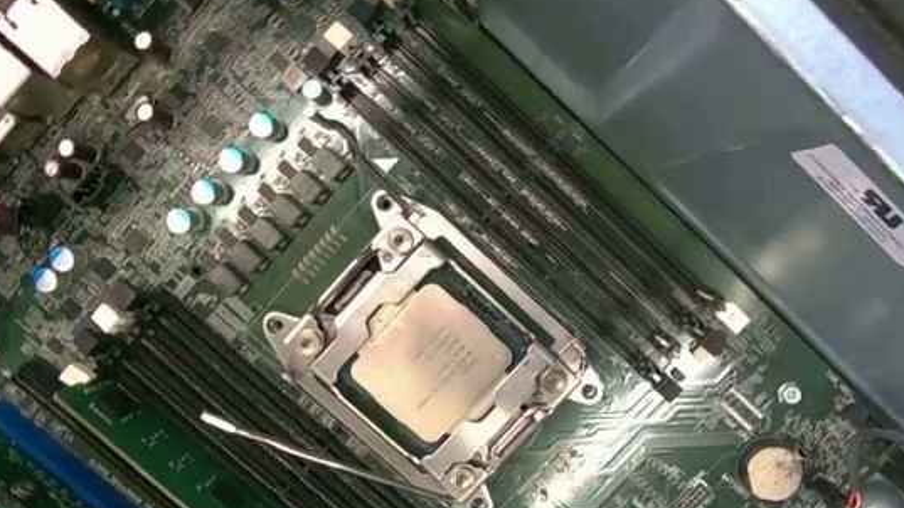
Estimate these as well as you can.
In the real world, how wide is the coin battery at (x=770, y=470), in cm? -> 2.3
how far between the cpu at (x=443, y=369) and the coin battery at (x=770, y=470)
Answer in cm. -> 11.9
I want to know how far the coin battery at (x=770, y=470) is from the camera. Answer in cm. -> 23.1
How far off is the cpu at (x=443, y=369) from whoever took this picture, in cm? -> 22.4
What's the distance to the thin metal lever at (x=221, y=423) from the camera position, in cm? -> 22.8
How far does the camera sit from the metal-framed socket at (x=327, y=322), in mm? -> 228
